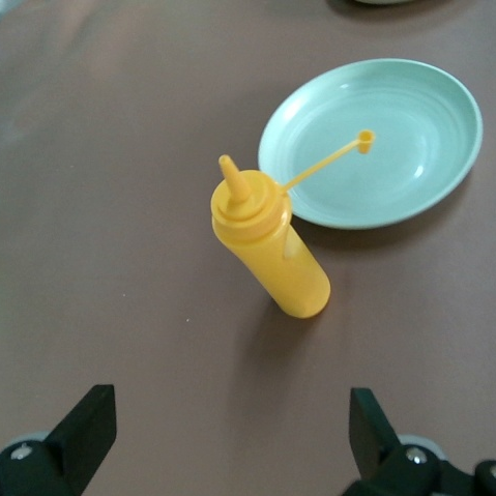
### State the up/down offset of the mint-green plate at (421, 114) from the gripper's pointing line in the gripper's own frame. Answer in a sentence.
In the tool frame, the up-or-down offset from the tool line to the mint-green plate is 16.2 cm up.

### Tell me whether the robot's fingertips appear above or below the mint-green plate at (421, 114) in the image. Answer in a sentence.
In the image, the robot's fingertips are below the mint-green plate at (421, 114).

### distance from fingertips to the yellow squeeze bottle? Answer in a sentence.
The yellow squeeze bottle is located 9.0 cm from the end effector's fingertips.

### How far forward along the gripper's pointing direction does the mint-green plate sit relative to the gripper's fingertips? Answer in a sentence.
Only counting the approach direction, the mint-green plate is forward of the fingertip plane by 23.1 cm.

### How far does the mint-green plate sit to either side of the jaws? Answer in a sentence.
The left-right offset of the mint-green plate with respect to the end effector is 16.4 cm to the right.

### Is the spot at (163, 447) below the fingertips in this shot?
Yes.

